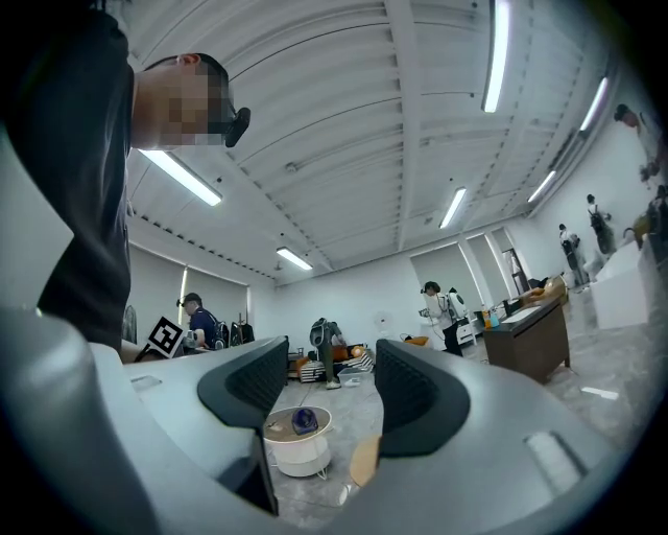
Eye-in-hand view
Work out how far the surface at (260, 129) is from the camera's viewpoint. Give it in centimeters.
112.5 cm
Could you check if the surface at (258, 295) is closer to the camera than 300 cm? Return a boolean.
false
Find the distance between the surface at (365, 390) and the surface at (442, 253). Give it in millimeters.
3744 mm
